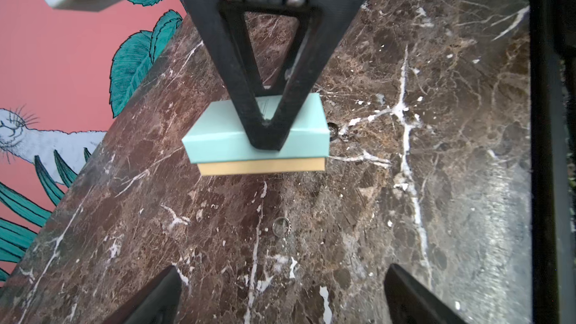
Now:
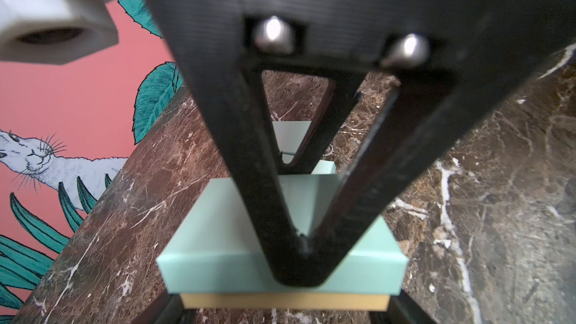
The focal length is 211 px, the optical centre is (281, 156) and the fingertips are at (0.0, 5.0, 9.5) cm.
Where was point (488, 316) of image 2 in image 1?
[432, 240]
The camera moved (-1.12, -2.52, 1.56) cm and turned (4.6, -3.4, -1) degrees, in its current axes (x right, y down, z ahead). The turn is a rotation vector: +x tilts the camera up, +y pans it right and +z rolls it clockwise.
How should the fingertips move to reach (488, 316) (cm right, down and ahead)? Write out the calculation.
Same point in image 1: (432, 240)
Lens distortion: small, but non-square pixels can throw off triangulation
Estimated depth: about 16.1 cm
Right of the camera: about 15.8 cm
Down from the camera: about 11.4 cm
Offset = (right, down, depth) - fingertips = (15.8, 11.4, 16.1) - (0.0, 5.0, 9.5) = (15.8, 6.4, 6.6) cm
Between the fingers? no
